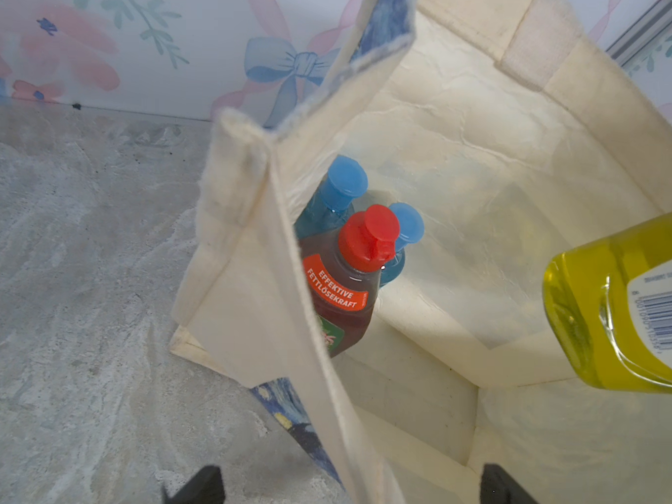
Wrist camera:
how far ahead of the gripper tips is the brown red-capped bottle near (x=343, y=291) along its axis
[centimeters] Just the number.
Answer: 11.0
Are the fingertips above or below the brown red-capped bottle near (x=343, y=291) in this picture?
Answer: below
